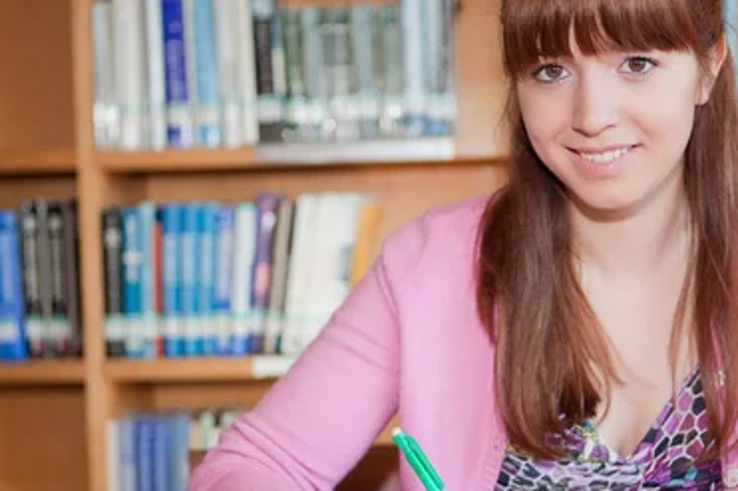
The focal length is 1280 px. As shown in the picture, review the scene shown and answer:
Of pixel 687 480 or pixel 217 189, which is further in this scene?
pixel 217 189

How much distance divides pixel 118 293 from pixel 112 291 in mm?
12

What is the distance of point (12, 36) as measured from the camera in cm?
289

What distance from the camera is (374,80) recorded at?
2.49 meters

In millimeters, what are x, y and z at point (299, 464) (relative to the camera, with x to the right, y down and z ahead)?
(-69, 218, 1270)

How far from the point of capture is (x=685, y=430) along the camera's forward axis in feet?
4.34

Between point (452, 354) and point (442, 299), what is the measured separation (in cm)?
6

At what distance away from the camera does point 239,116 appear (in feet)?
8.17

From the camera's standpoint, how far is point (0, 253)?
2574 millimetres

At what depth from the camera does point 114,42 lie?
8.27 ft

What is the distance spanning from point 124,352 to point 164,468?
0.80 feet

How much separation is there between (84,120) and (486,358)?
1.37 m

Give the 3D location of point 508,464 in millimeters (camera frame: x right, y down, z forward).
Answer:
(150, 235, 1365)

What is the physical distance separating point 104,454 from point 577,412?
1.45 m

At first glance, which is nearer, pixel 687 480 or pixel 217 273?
pixel 687 480

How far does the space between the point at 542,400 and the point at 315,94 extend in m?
1.28

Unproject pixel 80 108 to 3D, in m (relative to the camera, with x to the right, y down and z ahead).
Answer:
(-0.56, -0.27, 2.50)

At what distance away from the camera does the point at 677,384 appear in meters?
1.34

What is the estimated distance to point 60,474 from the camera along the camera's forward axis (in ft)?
9.57

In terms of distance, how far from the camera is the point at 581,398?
4.34 ft
